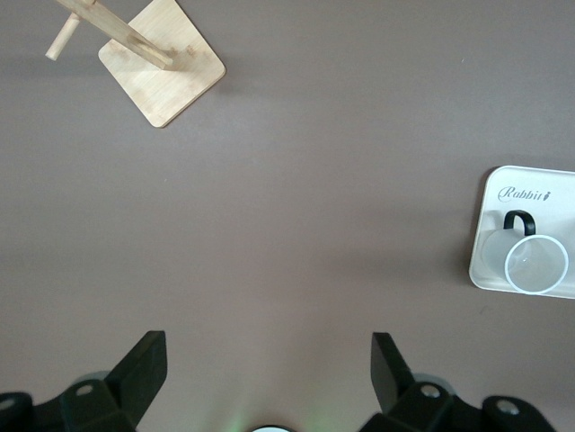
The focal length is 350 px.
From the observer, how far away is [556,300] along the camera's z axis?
2.066 feet

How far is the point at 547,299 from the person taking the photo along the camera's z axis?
0.630 meters

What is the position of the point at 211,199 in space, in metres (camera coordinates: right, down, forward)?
(-0.142, -0.037, 0.627)

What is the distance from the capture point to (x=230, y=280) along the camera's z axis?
0.649 meters

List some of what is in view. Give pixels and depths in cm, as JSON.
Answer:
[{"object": "cup", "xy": [536, 263], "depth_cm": 58.0}, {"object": "tray", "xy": [559, 212], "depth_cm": 60.3}]

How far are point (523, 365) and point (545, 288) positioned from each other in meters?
0.208

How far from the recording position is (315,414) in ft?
2.251

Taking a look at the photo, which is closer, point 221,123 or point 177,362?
point 221,123

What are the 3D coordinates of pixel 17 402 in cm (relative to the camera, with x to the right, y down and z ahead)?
(-7.7, 5.2, 9.8)

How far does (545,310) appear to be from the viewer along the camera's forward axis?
24.94 inches

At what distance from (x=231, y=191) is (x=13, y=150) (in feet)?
1.327

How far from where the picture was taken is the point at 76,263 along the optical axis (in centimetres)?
65.7

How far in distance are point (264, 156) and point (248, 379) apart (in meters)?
0.431

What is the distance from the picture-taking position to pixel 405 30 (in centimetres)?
56.8

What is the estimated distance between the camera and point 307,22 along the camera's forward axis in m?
0.573

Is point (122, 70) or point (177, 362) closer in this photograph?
point (122, 70)

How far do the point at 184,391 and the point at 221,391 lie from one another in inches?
2.94
